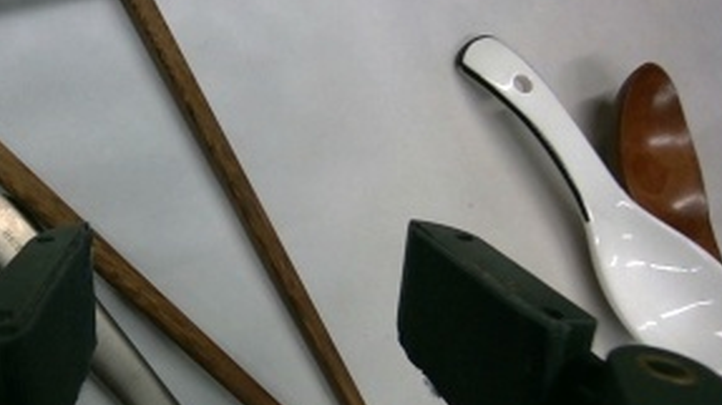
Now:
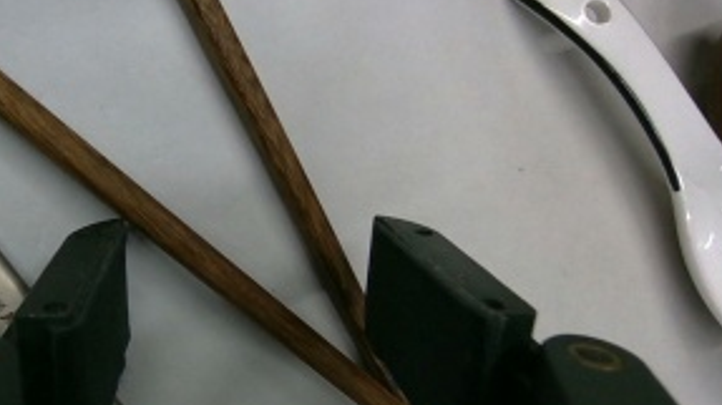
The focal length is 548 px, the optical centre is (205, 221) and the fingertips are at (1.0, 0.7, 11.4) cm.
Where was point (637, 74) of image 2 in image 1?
[553, 131]
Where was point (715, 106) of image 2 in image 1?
[612, 155]
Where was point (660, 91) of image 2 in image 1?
[570, 144]
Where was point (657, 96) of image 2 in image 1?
[569, 148]
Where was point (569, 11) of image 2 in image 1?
[502, 82]
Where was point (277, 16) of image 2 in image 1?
[282, 85]
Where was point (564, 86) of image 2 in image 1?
[501, 139]
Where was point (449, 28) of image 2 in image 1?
[411, 95]
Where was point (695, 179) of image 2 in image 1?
[600, 212]
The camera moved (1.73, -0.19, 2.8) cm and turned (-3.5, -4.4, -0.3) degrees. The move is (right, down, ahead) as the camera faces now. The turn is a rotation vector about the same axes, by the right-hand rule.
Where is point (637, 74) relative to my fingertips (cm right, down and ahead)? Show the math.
In image 1: (553, 131)
Lens distortion: small, but the shift is too small to rely on once the turn is undone
Estimated depth: about 13.1 cm
Right of the camera: about 10.5 cm
Down from the camera: about -3.6 cm
Offset = (right, down, depth) - fingertips = (10.5, -3.6, 13.1) - (1.0, 0.7, 11.4) = (9.5, -4.3, 1.7) cm
Would the fingertips close on that exact spot? no
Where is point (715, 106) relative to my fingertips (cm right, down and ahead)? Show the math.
In image 1: (612, 155)
Lens distortion: small
With the camera's turn undone = (612, 155) rotated by (3.5, 4.4, 0.3) degrees = (686, 118)
Disparity in x = 686 - 715 = -29 px
Pixels from centre = 686 - 205 = 481 px
Depth = (focal length * move right - pixels from centre * move ahead) / disparity = (548 * 1.73 - 481 * 2.8) / (-29) = (948.04 - 1346.8) / (-29) = -398.76 / (-29) = 13.8 cm
Right of the camera: about 13.0 cm
Down from the camera: about -2.9 cm
Offset = (right, down, depth) - fingertips = (13.0, -2.9, 13.8) - (1.0, 0.7, 11.4) = (12.0, -3.6, 2.4) cm
Would the fingertips close on that exact spot? no
